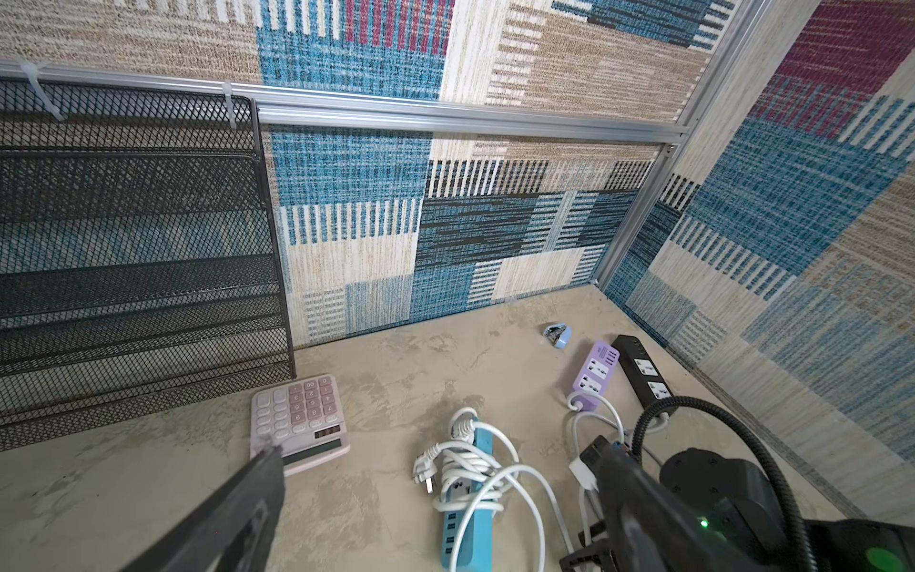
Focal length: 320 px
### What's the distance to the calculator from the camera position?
461 millimeters

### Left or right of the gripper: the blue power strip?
Right

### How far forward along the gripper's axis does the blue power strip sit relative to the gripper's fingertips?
124 millimeters

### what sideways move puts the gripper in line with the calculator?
Left by 210 millimeters

